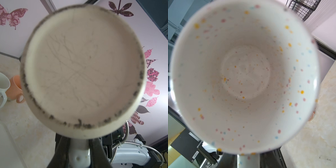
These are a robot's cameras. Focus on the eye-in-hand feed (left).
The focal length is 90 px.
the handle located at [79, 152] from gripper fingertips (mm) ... 29
